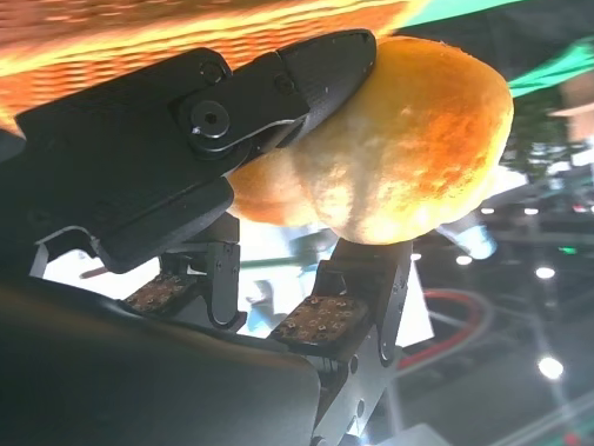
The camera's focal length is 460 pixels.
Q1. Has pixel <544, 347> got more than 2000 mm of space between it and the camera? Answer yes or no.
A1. Yes

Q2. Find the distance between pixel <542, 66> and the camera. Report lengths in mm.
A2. 1039 mm from the camera.

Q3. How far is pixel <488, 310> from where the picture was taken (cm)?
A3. It's 486.7 cm away.

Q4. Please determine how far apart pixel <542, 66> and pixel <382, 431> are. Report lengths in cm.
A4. Somewhere around 336.6 cm.

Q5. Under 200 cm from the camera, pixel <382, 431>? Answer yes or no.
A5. No

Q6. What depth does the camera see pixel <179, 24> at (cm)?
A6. The depth is 24.4 cm.

